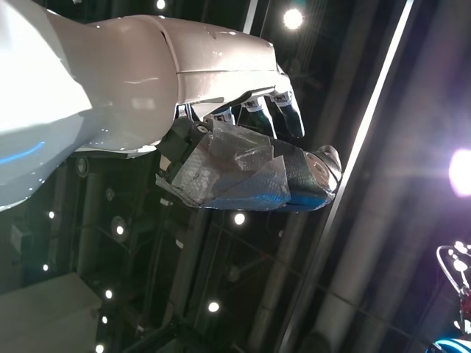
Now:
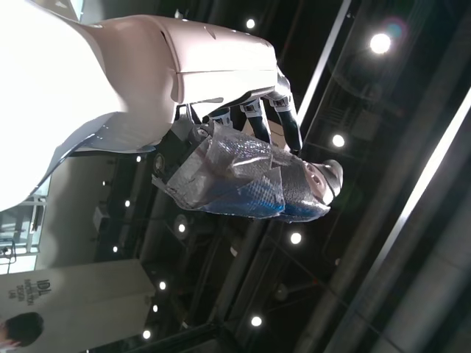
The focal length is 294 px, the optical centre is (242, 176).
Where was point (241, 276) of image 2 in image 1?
[194, 268]
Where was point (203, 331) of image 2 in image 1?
[162, 333]
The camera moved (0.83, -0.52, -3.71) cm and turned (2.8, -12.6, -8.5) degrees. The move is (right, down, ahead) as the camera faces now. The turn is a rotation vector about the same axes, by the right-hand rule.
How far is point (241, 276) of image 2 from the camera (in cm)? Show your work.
Match in image 1: (194, 268)
Lens distortion: small
Corrected for the turn = (194, 268) rotated by (-2.8, 12.6, 8.5) degrees = (245, 279)
Disparity in x = 245 - 241 = 4 px, too small to triangulate
Depth ≈ 83.0 cm
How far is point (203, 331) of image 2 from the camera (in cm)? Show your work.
Match in image 1: (162, 333)
Lens distortion: small
Corrected for the turn = (162, 333) rotated by (-2.8, 12.6, 8.5) degrees = (204, 336)
Disparity in y = 336 - 331 = 5 px, too small to triangulate
Depth ≈ 84.7 cm
